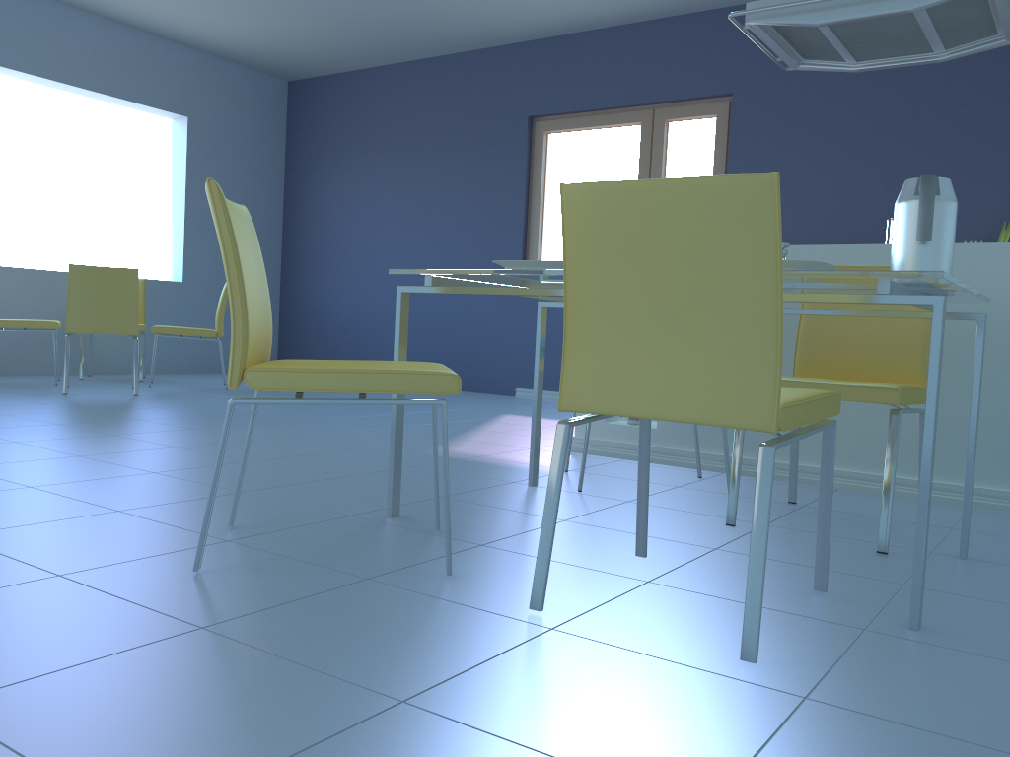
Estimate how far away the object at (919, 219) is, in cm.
179.3
